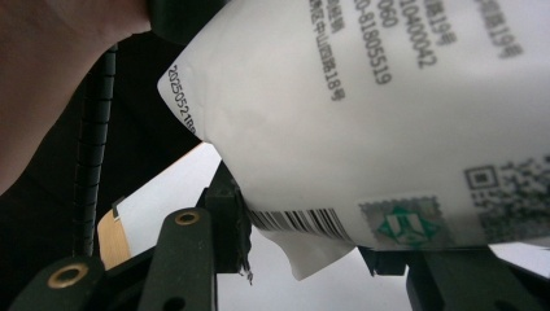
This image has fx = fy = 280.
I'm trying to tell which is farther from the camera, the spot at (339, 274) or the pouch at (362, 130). The spot at (339, 274)
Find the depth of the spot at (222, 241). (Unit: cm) Roughly 7.7 centimeters
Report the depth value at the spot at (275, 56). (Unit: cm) Roughly 6.1 centimeters
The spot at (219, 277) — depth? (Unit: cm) Roughly 20.5 centimeters
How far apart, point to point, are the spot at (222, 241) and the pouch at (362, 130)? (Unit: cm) Roughly 4.8 centimeters
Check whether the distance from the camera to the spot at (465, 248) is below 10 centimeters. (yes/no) Yes
